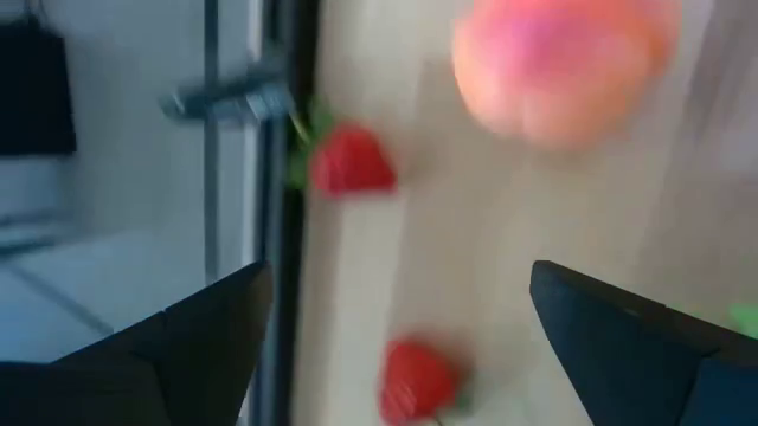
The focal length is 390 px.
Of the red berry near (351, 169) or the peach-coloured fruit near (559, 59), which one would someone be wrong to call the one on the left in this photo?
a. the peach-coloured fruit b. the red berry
a
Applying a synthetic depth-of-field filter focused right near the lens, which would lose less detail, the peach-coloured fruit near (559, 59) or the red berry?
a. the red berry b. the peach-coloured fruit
b
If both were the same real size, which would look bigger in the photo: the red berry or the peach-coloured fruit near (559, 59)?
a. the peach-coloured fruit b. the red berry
a
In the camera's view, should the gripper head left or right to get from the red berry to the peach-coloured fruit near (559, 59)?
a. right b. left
a
